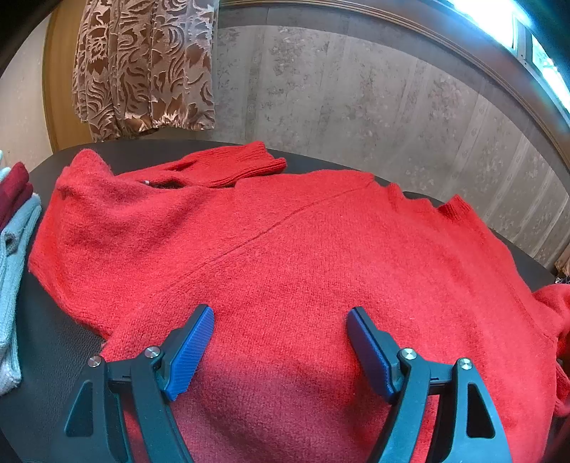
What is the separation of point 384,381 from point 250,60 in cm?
56.3

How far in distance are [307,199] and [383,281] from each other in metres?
0.095

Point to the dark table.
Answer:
(46, 356)

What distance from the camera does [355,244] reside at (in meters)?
0.152

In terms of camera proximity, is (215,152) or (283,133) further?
(283,133)

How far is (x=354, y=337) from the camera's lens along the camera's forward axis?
0.094 m

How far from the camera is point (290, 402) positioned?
7.7 centimetres

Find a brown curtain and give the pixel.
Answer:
(143,64)

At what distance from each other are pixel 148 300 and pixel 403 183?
56.0 cm

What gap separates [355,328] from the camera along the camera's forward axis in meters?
0.095

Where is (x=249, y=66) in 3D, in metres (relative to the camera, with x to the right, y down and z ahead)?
(-0.073, -0.406, 0.372)

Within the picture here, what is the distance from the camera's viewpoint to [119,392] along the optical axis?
49 mm

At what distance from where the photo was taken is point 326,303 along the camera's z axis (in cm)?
11.5

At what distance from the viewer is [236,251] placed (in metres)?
0.133

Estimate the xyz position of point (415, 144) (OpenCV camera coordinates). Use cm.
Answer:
(30.6, -23.2, 39.6)

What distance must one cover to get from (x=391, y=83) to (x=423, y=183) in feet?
0.838

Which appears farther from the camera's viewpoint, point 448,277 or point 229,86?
point 229,86

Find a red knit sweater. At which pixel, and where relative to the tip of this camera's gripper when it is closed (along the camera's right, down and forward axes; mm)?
(285, 249), offset (2, -32, 9)

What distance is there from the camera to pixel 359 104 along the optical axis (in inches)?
15.01

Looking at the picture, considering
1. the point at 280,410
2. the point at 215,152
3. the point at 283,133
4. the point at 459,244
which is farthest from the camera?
the point at 283,133
